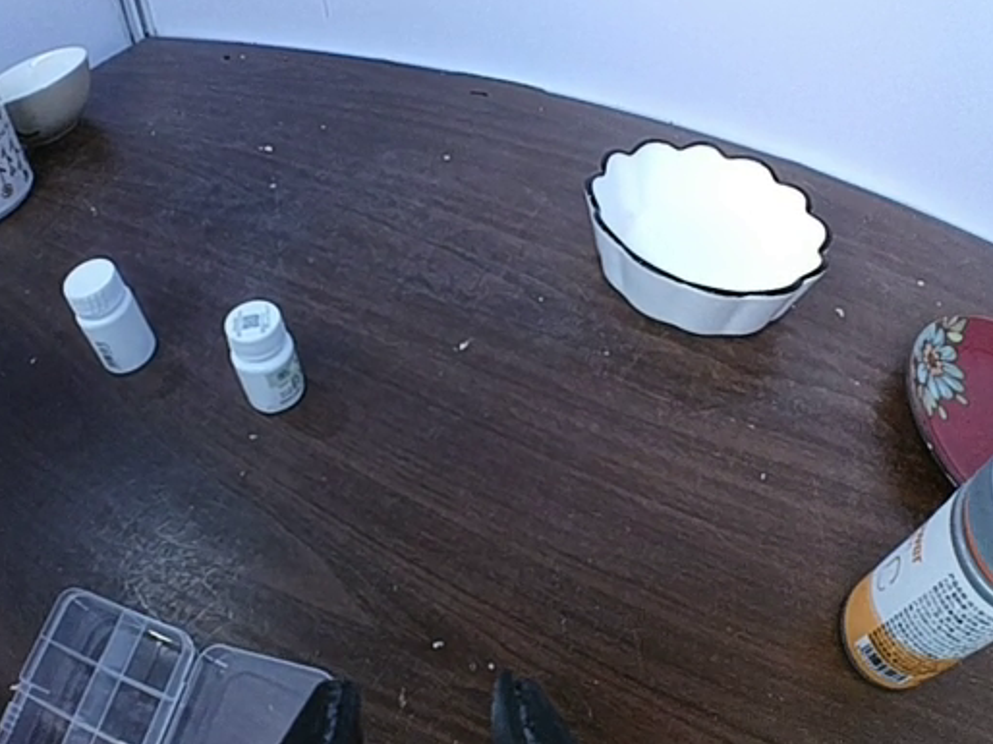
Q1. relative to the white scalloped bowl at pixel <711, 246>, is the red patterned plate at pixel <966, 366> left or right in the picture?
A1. right

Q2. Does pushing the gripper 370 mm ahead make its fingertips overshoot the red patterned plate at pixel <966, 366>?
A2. yes

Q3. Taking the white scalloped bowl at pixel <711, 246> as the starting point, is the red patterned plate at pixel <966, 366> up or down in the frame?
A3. down

